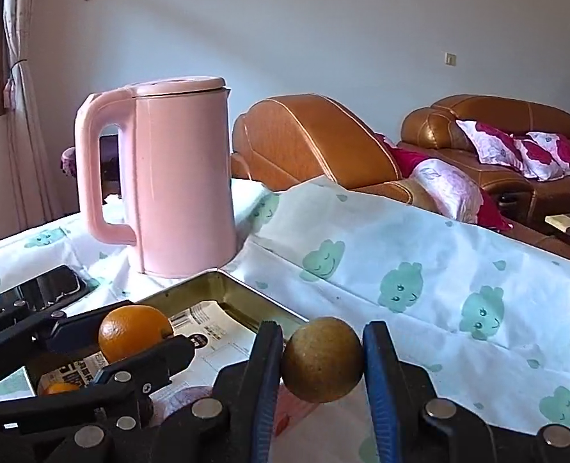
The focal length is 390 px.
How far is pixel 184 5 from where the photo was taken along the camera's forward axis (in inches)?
79.40

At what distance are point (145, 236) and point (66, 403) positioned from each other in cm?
31.7

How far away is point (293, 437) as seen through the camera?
243mm

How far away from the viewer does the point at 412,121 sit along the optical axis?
2.56 metres

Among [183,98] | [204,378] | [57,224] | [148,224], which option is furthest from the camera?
[57,224]

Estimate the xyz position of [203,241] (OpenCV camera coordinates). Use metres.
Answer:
(-0.092, 0.011, 0.436)

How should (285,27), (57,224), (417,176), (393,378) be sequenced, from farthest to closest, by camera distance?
(285,27), (417,176), (57,224), (393,378)

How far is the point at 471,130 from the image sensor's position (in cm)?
227.2

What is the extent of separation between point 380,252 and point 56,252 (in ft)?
1.29

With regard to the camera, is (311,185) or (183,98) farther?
(311,185)

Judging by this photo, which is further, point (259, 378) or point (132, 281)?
point (132, 281)

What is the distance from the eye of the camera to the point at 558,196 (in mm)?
2032

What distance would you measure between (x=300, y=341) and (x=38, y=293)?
38.7 cm

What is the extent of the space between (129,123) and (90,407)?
12.42 inches

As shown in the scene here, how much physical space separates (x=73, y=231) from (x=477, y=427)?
0.52 metres

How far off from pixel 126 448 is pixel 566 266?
0.41m

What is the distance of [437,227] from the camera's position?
419 millimetres

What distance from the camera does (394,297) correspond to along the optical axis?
1.289 ft

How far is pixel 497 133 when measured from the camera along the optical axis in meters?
2.24

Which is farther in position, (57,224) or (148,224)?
(57,224)

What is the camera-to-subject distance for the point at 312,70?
2.37m

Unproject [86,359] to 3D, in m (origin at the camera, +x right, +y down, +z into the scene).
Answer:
(-0.168, 0.106, 0.286)

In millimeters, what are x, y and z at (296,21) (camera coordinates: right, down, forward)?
(50, -1320, 2220)
